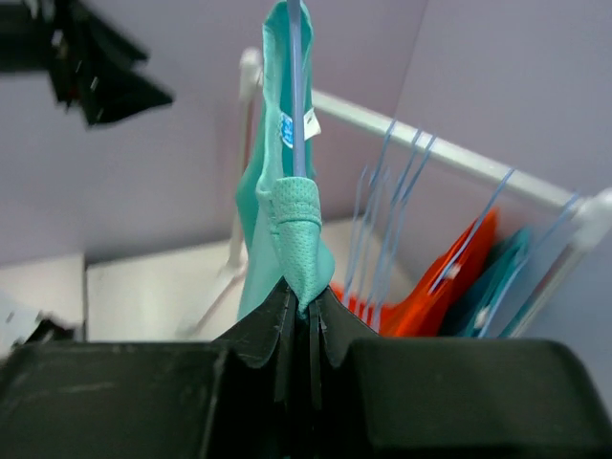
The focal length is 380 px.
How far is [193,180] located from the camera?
2.679ft

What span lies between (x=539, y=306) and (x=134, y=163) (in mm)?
719

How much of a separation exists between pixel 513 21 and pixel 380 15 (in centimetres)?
24.5

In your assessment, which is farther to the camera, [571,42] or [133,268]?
[133,268]

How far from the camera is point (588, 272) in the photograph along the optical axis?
56.7cm

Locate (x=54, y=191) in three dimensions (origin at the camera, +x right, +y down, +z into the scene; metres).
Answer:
(-0.473, -0.069, 0.709)

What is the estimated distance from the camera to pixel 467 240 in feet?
1.861

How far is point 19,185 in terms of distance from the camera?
675 mm

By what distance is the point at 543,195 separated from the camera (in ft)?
1.345

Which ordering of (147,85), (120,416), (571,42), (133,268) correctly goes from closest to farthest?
(120,416), (147,85), (571,42), (133,268)

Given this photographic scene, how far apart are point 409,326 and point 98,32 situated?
1.400 feet

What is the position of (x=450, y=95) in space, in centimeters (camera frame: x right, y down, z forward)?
(29.4, -26.4, 74.3)

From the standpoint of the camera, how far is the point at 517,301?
58.1 cm

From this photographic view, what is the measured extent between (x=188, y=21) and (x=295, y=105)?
0.591 meters

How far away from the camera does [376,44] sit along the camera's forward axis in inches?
30.25

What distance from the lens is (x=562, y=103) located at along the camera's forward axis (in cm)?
55.1

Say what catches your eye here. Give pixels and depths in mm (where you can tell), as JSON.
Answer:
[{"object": "t-shirt", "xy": [292, 225], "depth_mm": 114}, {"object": "pale blue hanger", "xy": [297, 91]}]

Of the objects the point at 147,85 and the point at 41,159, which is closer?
the point at 147,85
